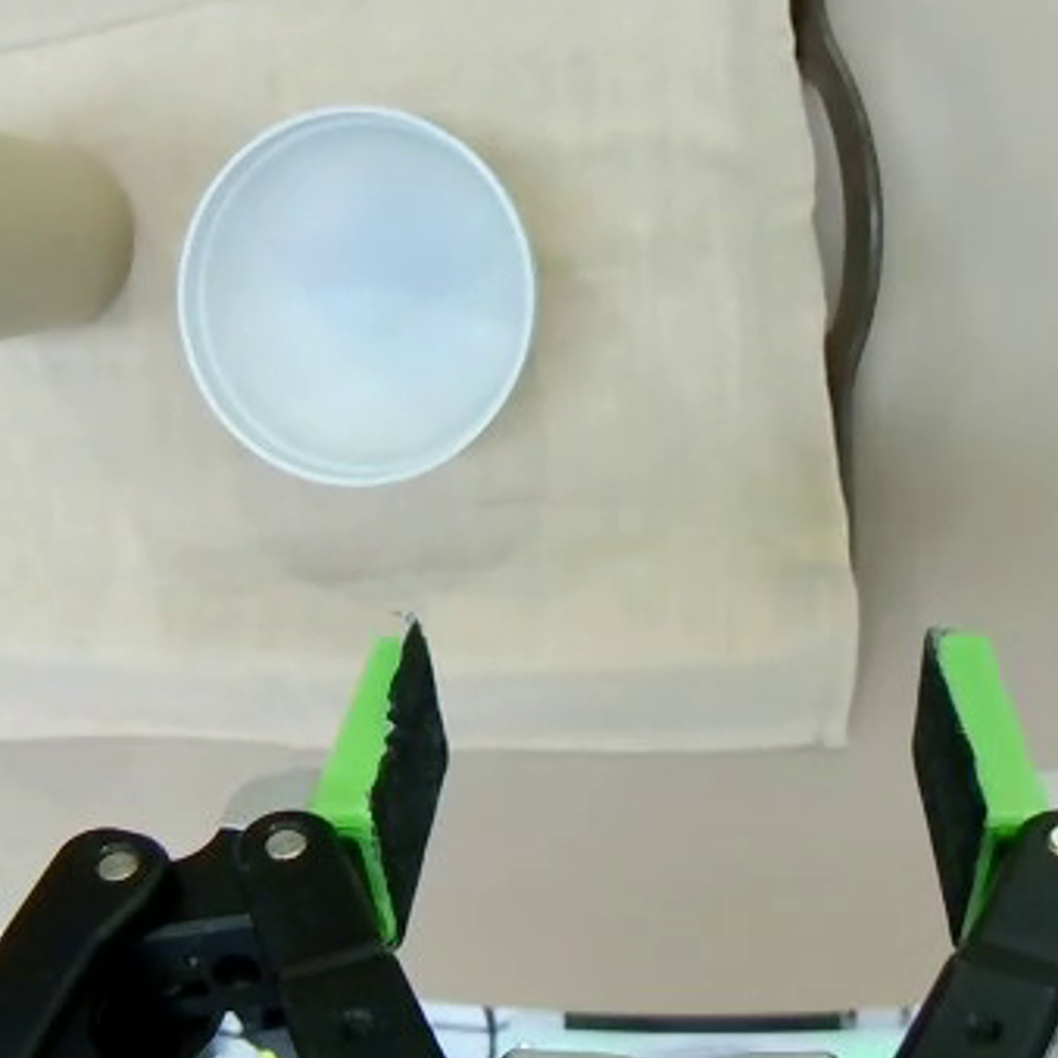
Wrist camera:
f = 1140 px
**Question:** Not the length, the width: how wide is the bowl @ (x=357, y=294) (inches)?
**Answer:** Just about 4.7 in.

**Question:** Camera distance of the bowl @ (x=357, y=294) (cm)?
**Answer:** Somewhere near 37.4 cm.

